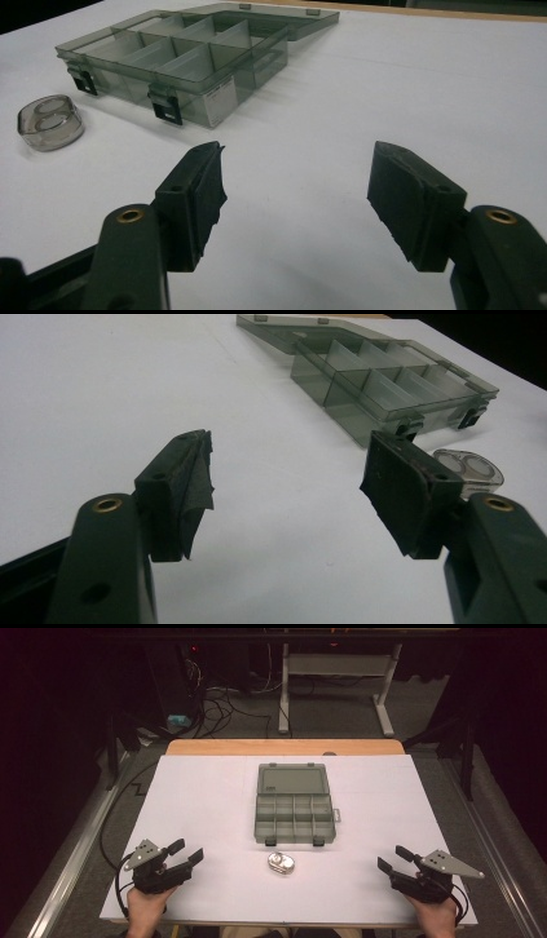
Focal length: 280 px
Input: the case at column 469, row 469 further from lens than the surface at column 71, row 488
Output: yes
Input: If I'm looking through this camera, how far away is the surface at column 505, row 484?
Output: 25.9 cm
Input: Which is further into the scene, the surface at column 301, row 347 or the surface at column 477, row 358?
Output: the surface at column 477, row 358
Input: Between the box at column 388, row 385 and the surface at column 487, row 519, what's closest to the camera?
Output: the surface at column 487, row 519
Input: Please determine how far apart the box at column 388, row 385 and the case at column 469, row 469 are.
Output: 10.1 cm
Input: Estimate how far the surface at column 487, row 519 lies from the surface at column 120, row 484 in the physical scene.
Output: 17.5 cm
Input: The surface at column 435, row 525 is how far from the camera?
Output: 7.9 cm
